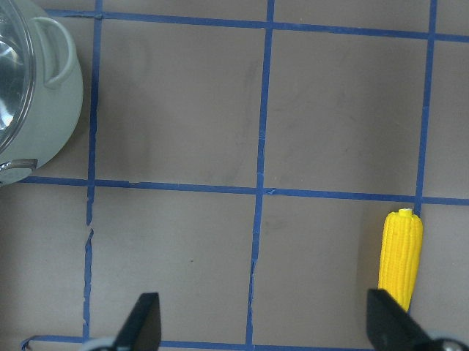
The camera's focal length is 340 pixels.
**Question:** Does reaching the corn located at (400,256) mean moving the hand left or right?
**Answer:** Right

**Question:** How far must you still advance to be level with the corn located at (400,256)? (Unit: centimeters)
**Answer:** 30.2 cm

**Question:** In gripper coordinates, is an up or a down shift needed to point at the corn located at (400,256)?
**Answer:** Down

